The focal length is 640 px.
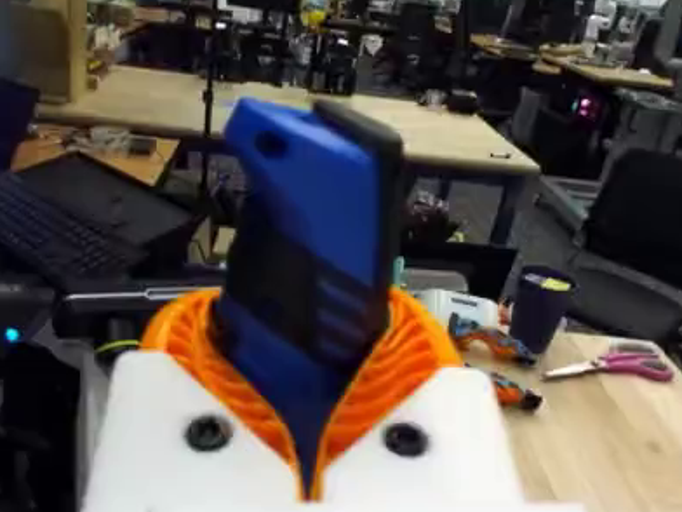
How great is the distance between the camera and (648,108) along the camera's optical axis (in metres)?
3.273

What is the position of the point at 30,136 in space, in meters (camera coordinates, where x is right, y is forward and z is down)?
(-0.868, 1.726, -0.333)

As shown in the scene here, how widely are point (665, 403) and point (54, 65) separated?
1.829 meters

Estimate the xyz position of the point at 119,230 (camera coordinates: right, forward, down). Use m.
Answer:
(-0.358, 1.004, -0.041)

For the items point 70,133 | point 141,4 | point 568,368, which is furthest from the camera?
point 141,4

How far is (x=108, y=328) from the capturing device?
25.2 cm

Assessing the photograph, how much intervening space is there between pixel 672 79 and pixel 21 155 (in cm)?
335.1

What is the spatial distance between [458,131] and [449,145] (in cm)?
23.3

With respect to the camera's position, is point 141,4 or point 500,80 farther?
point 500,80

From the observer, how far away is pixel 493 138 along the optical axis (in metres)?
2.349

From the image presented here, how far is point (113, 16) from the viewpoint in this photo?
10.837ft

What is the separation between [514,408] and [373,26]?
402.8 cm

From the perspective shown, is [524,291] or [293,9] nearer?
[524,291]

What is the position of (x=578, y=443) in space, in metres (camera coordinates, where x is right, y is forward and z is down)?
(0.264, 0.727, 0.210)

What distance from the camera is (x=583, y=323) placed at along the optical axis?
5.936ft

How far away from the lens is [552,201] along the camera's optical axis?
364.4 cm

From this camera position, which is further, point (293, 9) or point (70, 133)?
point (293, 9)

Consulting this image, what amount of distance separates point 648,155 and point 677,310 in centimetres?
45.7

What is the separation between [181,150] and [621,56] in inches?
122.35

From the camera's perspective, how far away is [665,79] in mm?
3617

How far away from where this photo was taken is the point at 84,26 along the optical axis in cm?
197.3

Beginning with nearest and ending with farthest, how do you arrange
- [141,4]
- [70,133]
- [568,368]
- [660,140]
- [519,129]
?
[568,368] → [70,133] → [660,140] → [141,4] → [519,129]

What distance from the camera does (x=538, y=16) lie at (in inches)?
180.17
